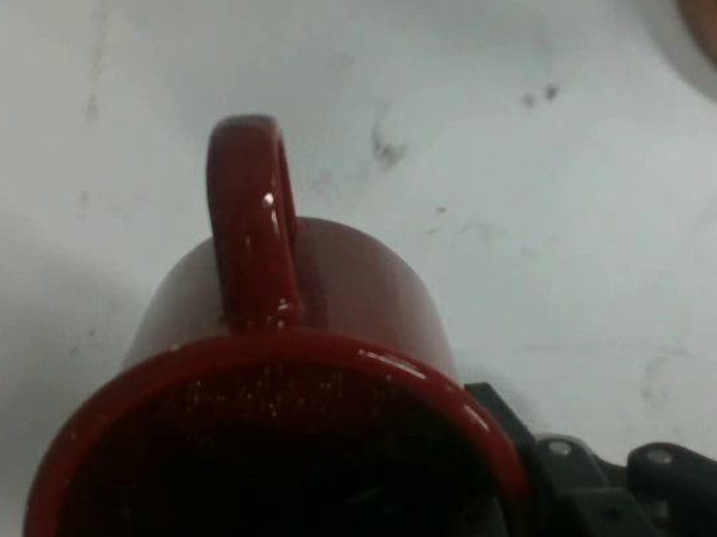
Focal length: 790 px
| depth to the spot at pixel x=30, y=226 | 15 in. |
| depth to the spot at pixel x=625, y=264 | 15 in. |
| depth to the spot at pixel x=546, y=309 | 15 in. |
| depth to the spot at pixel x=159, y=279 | 15 in. |
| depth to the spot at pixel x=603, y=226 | 15 in. |
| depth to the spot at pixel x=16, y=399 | 15 in. |
